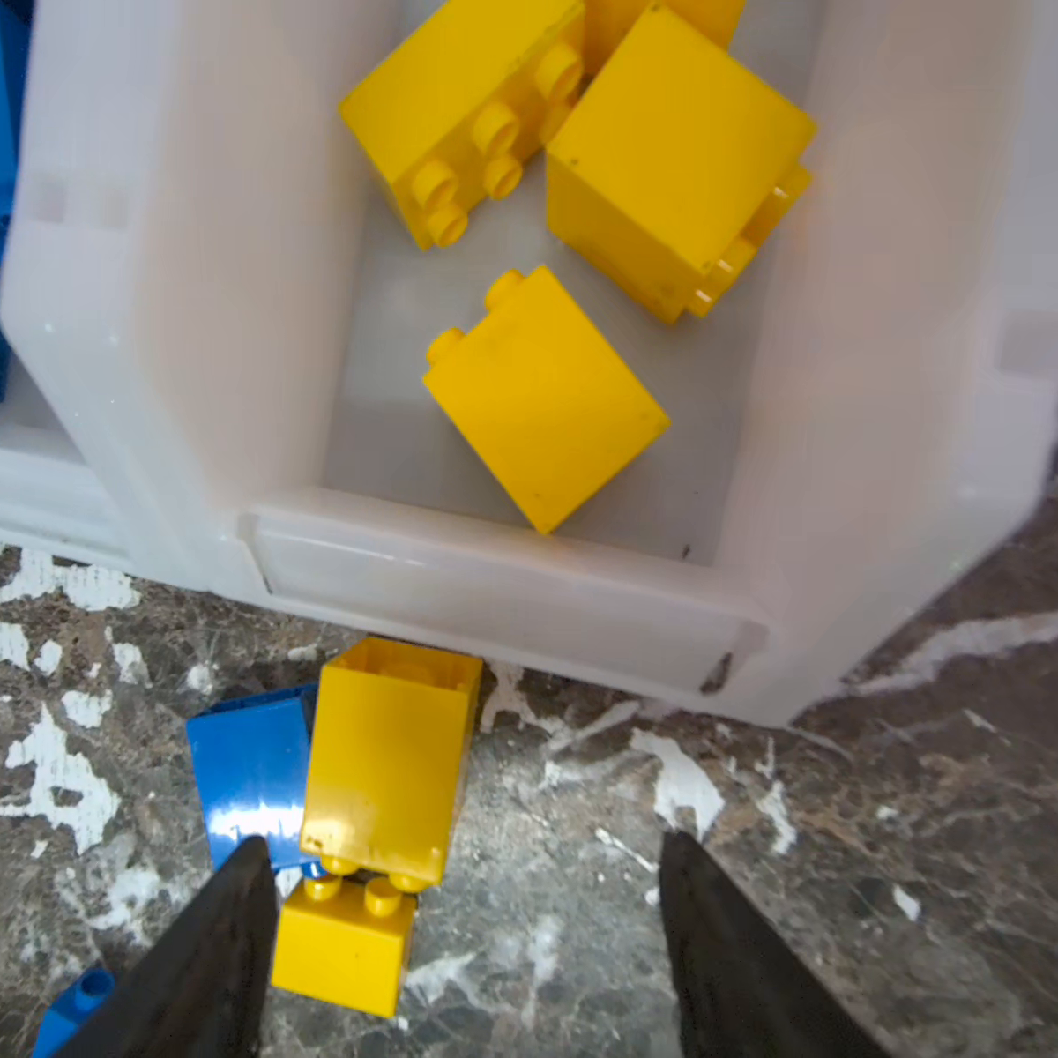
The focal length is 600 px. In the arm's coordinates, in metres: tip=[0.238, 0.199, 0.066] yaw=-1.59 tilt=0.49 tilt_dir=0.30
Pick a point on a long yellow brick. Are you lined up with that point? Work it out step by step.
Long yellow brick: pixel (386, 760)
Where the gripper would land: (495, 738)
Gap right in the image ≈ -0.020 m
Gap up in the image ≈ 0.006 m (as if seen from straight overhead; perspective puts the point's pixel below the landing spot)
Image right, in the arm's axes = (cos(yaw), sin(yaw)) = (cos(-1.59), sin(-1.59)) = (-0.019, -1.000)
Image up, in the arm's axes = (-sin(yaw), cos(yaw)) = (1.000, -0.019)
Move = gap right × image right + gap up × image up = -0.020 × (-0.019, -1.000) + 0.006 × (1.000, -0.019) = (0.006, 0.020) m
Goal = tip + move = (0.238, 0.199) + (0.006, 0.020) = (0.244, 0.219) m
Distance to move = √(0.006² + 0.020²) = 0.021 m
Lined up (within 0.02 m)? 0.021 ≥ 0.02, so no
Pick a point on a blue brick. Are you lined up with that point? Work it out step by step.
Blue brick: pixel (250, 778)
Where the gripper would land: (495, 738)
Gap right in the image ≈ -0.059 m
Gap up in the image ≈ -0.006 m
Image right, in the arm's axes = (cos(yaw), sin(yaw)) = (cos(-1.59), sin(-1.59)) = (-0.019, -1.000)
Image up, in the arm's axes = (-sin(yaw), cos(yaw)) = (1.000, -0.019)
Move = gap right × image right + gap up × image up = -0.059 × (-0.019, -1.000) + (-0.006) × (1.000, -0.019) = (-0.005, 0.059) m
Goal = tip + move = (0.238, 0.199) + (-0.005, 0.059) = (0.233, 0.258) m
Distance to move = √((-0.005)² + 0.059²) = 0.059 m
Lined up (within 0.02 m)? 0.059 ≥ 0.02, so no
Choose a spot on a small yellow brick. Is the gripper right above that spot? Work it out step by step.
Small yellow brick: pixel (346, 944)
Where the gripper would land: (495, 738)
Gap right in the image ≈ -0.035 m
Gap up in the image ≈ -0.044 m
Image right, in the arm's axes = (cos(yaw), sin(yaw)) = (cos(-1.59), sin(-1.59)) = (-0.019, -1.000)
Image up, in the arm's axes = (-sin(yaw), cos(yaw)) = (1.000, -0.019)
Move = gap right × image right + gap up × image up = -0.035 × (-0.019, -1.000) + (-0.044) × (1.000, -0.019) = (-0.043, 0.036) m
Goal = tip + move = (0.238, 0.199) + (-0.043, 0.036) = (0.195, 0.235) m
Distance to move = √((-0.043)² + 0.036²) = 0.056 m
Lined up (within 0.02 m)? 0.056 ≥ 0.02, so no
